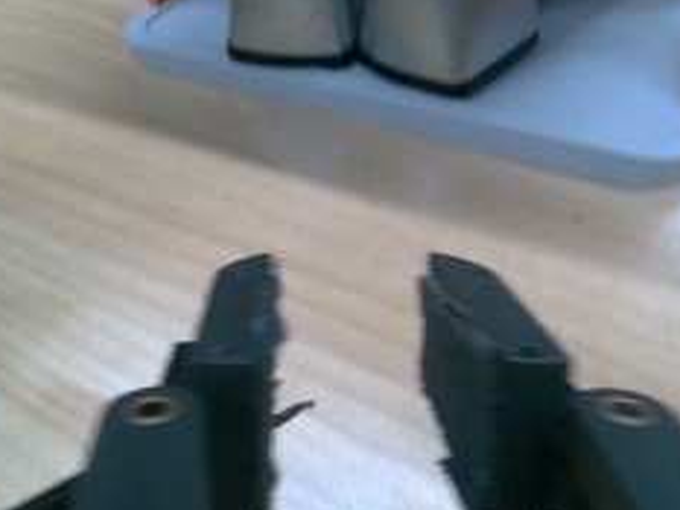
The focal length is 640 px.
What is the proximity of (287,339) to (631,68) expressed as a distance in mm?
157

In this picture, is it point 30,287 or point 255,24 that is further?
point 255,24

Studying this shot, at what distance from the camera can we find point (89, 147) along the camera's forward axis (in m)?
0.244

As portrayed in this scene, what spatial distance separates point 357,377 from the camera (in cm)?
16.5

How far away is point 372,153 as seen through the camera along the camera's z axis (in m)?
0.225

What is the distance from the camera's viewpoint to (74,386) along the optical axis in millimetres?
169

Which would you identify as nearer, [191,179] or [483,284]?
[483,284]

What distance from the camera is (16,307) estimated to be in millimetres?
190

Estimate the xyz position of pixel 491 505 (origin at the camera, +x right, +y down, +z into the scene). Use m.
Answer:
(0.018, 0.031, 0.078)

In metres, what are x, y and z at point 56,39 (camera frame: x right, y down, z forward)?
(-0.141, -0.108, 0.308)

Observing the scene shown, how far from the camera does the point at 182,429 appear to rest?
0.065 meters

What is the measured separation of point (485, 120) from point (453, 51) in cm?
2.5

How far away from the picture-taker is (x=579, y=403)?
0.073 metres

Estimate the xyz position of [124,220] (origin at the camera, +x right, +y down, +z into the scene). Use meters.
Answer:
(-0.074, -0.012, 0.213)

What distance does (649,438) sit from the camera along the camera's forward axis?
6.6cm

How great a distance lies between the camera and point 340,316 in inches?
7.04

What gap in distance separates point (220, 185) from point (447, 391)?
15.0 centimetres

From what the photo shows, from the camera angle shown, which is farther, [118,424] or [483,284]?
[483,284]

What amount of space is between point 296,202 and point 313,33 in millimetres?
69

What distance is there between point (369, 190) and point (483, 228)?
0.040 metres

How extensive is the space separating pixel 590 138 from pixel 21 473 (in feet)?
0.621

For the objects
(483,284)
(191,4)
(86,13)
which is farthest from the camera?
(86,13)

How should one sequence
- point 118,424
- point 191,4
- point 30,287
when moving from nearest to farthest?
point 118,424 < point 30,287 < point 191,4
